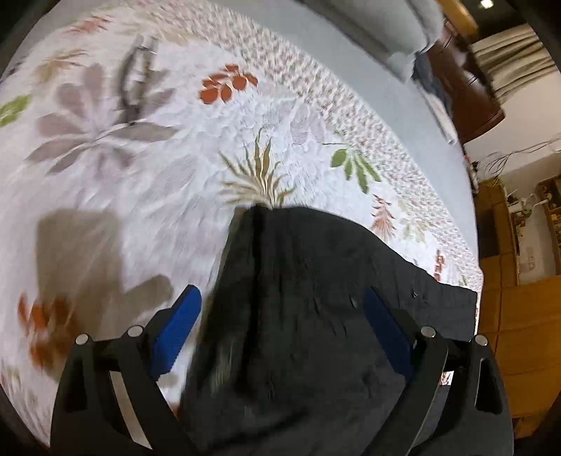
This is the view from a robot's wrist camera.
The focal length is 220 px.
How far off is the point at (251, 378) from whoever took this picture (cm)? ~15.5 cm
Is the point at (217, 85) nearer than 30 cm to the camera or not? yes
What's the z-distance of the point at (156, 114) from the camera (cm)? ~16.6 cm
